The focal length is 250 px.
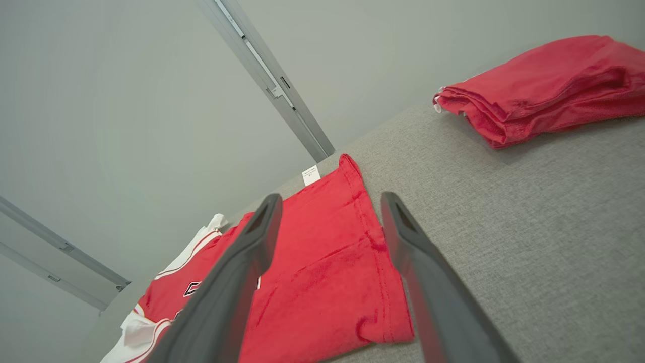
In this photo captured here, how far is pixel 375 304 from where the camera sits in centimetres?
17.7

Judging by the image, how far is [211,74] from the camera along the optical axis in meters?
0.565

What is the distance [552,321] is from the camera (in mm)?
129

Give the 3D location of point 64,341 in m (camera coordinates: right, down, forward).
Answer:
(-0.809, 0.508, 0.725)

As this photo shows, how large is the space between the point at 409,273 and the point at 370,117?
1.987 feet

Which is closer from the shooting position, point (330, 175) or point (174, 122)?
point (330, 175)

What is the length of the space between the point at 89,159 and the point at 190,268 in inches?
21.68

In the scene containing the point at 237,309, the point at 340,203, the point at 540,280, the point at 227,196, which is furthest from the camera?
the point at 227,196

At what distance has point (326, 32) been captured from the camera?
534 millimetres

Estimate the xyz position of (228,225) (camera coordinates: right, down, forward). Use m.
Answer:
(-0.169, 0.081, 0.450)

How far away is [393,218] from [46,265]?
119.8cm

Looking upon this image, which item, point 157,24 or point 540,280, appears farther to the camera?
point 157,24

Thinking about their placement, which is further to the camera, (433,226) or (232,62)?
(232,62)

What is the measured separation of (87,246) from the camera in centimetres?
83.6

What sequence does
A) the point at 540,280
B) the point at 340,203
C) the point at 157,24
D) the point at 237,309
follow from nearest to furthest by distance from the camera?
the point at 237,309 < the point at 540,280 < the point at 340,203 < the point at 157,24

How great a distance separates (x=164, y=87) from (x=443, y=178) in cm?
62.7

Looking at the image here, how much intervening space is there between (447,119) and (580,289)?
231 mm

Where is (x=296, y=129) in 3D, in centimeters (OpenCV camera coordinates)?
(-6.4, -13.4, 65.1)

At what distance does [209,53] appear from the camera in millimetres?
540

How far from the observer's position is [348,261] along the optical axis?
0.219 meters

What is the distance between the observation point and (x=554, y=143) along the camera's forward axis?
20.4cm

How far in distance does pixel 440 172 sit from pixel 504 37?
0.510m

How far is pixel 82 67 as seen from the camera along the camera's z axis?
1.774 ft
